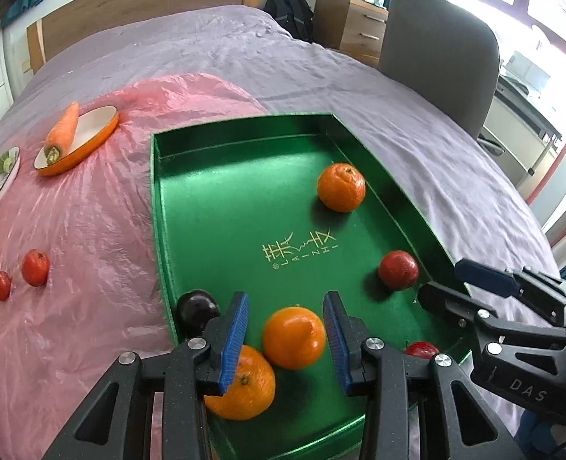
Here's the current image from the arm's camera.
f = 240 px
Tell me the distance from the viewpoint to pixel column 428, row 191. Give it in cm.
Approximately 25 cm.
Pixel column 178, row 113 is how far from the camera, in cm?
Approximately 27 cm.
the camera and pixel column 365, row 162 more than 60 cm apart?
No.
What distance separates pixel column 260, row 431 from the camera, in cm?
Approximately 11 cm.
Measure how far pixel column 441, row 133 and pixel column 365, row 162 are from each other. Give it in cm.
Approximately 27 cm.
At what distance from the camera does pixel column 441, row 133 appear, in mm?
Approximately 358 mm.
